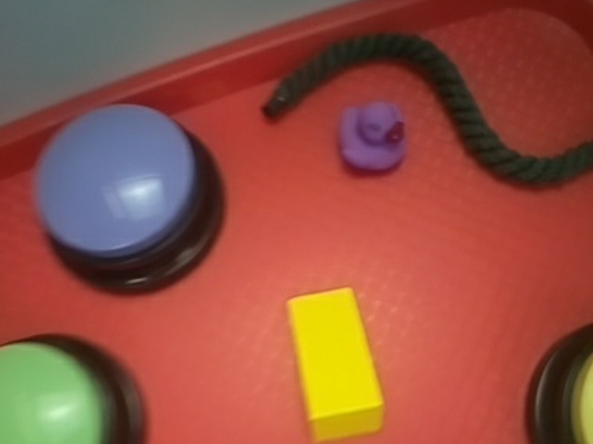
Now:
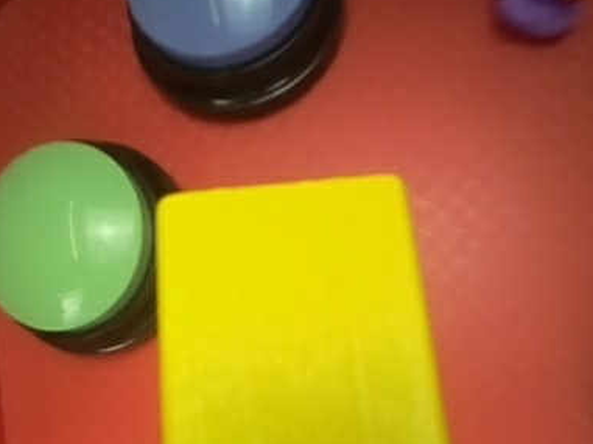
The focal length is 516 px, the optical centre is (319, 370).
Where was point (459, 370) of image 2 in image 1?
out of view
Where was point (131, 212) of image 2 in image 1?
[79, 390]
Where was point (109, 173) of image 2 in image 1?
[54, 361]
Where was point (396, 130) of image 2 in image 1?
[289, 267]
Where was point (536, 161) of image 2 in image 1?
[408, 264]
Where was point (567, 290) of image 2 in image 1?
[466, 359]
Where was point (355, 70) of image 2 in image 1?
[244, 228]
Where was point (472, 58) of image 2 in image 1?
[335, 197]
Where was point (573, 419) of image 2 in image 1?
out of view
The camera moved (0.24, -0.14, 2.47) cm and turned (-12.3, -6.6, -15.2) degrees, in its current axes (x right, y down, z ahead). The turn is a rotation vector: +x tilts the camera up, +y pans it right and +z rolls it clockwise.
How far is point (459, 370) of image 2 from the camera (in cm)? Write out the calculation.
Match in image 1: out of view, so can't triangulate
Estimated depth ≈ 20.8 cm
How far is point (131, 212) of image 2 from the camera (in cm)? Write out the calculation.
Match in image 1: (79, 390)
Lens distortion: small
Without the rotation = (79, 390) rotated by (12.3, 6.6, 15.2) degrees = (160, 226)
Shift in x = 160 - 131 = 29 px
Pixels from centre = 160 - 319 = -159 px
Depth = (focal length × move right - pixels from centre × move ahead) / shift = (516 × 0.24 - (-159) × 2.47) / 29 = (123.84 - (-392.73)) / 29 = 516.57 / 29 = 17.8 cm
